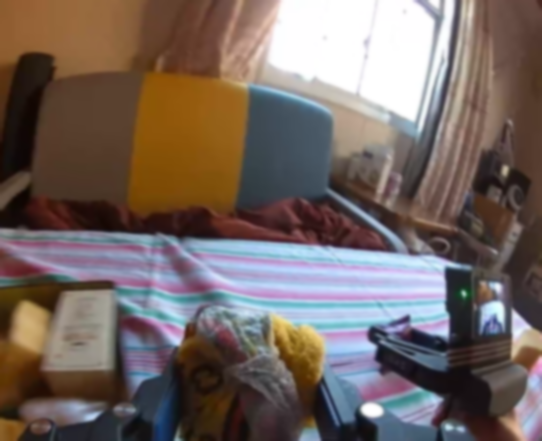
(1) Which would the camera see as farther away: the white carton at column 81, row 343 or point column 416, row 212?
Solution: point column 416, row 212
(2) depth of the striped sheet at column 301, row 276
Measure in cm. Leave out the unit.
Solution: 46.5
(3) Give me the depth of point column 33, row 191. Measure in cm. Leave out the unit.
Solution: 76.1
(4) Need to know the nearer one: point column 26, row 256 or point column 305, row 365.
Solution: point column 305, row 365
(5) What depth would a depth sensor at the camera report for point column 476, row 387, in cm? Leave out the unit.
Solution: 14.2
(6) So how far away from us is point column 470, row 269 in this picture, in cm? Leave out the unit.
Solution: 18.6
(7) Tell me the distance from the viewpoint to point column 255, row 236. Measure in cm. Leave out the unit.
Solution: 56.6
